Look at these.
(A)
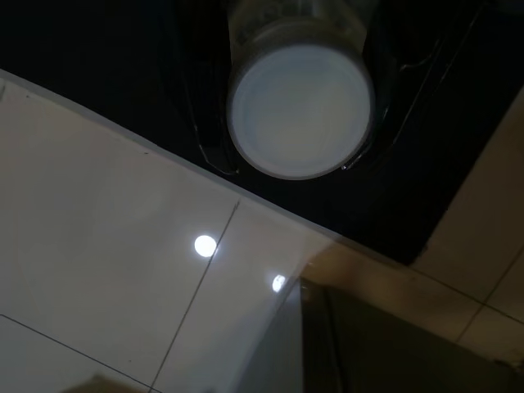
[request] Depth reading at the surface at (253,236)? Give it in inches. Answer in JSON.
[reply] {"estimate_in": 31.5}
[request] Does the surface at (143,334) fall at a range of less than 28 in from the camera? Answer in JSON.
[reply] {"estimate": false}
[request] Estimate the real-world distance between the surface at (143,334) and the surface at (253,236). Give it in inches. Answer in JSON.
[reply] {"estimate_in": 16.3}
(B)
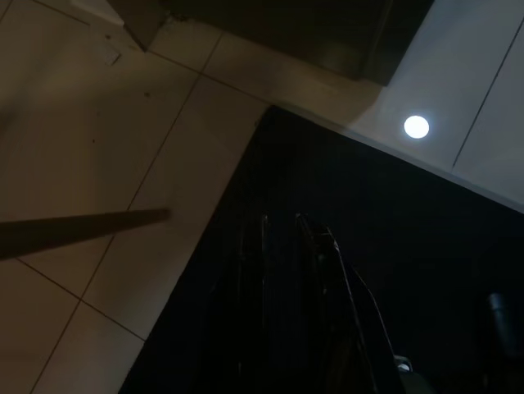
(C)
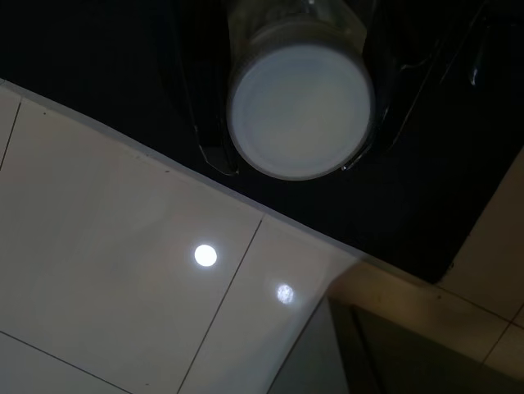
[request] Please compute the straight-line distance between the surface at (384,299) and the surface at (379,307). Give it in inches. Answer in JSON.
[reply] {"estimate_in": 0.9}
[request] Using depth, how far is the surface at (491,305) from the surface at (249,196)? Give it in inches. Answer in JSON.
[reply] {"estimate_in": 25.5}
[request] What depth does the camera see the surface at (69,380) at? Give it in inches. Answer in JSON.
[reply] {"estimate_in": 34.7}
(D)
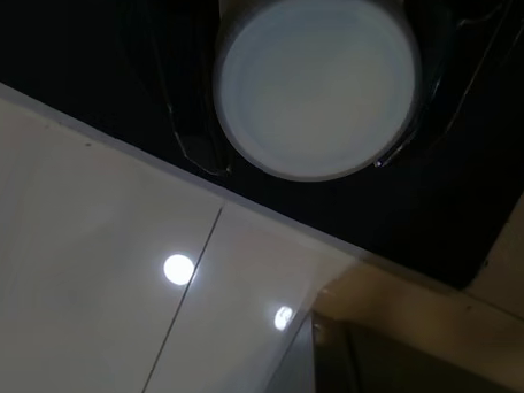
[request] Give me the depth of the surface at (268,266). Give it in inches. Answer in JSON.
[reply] {"estimate_in": 31.4}
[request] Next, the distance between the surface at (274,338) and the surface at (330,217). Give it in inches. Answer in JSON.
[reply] {"estimate_in": 9.7}
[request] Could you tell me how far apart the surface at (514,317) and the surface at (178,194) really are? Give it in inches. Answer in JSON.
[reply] {"estimate_in": 24.9}
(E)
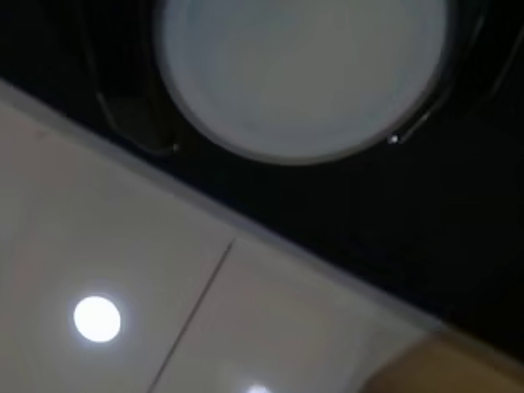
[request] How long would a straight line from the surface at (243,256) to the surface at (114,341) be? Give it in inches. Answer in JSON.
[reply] {"estimate_in": 7.3}
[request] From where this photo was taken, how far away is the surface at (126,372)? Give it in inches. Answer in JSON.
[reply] {"estimate_in": 30.6}
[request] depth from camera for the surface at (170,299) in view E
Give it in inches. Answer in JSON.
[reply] {"estimate_in": 29.9}
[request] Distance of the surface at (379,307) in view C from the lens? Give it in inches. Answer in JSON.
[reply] {"estimate_in": 31.4}
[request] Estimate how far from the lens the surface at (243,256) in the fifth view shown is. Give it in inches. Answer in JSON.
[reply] {"estimate_in": 29.6}
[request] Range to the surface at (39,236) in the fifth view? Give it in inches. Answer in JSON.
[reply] {"estimate_in": 29.4}
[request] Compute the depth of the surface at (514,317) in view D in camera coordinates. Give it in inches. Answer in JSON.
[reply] {"estimate_in": 31.6}
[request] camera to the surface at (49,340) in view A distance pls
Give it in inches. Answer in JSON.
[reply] {"estimate_in": 35.5}
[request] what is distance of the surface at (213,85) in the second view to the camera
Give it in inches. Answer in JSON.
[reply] {"estimate_in": 33.2}
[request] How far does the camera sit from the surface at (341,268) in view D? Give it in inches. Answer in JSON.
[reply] {"estimate_in": 31.3}
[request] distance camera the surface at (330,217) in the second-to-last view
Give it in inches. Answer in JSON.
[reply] {"estimate_in": 30.5}
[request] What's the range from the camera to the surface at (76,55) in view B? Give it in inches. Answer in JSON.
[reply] {"estimate_in": 35.6}
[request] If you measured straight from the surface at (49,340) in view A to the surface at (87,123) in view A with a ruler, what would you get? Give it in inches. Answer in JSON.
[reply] {"estimate_in": 24.2}
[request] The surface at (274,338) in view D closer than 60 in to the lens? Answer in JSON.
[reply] {"estimate": true}
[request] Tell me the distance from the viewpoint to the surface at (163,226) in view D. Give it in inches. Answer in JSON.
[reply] {"estimate_in": 31.2}
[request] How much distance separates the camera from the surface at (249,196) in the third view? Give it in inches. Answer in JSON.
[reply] {"estimate_in": 29.6}
